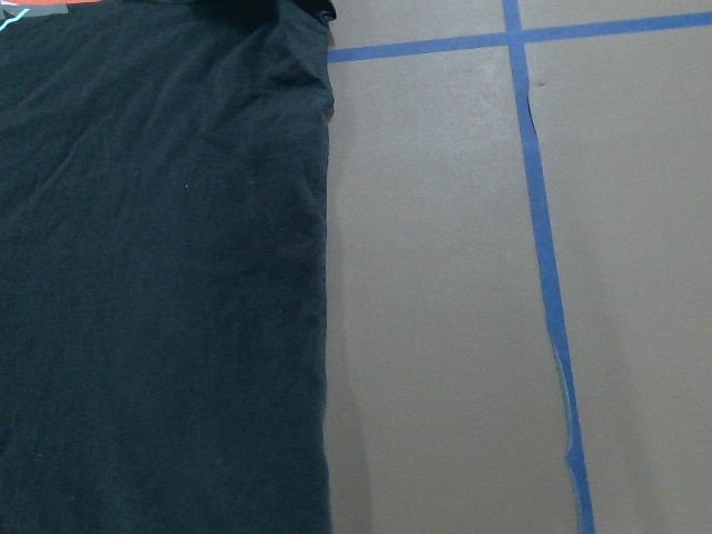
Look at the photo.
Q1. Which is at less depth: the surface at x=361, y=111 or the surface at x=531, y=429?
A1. The surface at x=531, y=429

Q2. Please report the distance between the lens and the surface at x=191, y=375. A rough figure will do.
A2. 287mm

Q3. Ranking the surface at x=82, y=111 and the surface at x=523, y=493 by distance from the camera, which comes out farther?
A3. The surface at x=82, y=111

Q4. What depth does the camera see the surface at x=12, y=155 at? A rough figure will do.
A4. 339mm

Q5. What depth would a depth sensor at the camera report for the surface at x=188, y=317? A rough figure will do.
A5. 299mm

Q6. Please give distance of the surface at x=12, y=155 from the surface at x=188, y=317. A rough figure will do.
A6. 170mm

